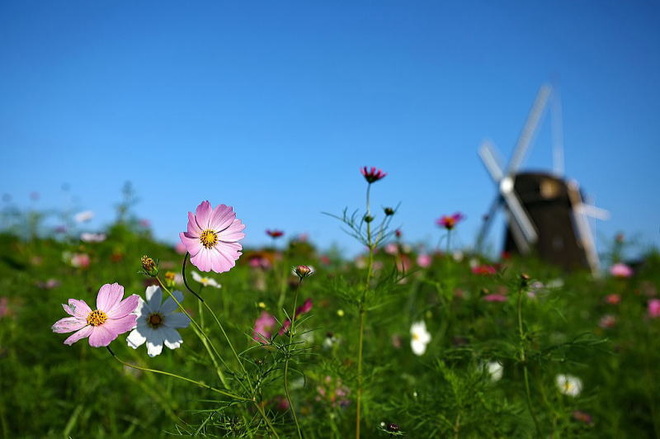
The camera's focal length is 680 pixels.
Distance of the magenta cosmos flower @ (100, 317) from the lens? It's 569 mm away.
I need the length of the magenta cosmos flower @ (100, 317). 74 mm, roughly.
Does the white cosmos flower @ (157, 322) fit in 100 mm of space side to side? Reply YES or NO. YES
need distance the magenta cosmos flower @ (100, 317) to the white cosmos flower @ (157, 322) About 82 mm apart.
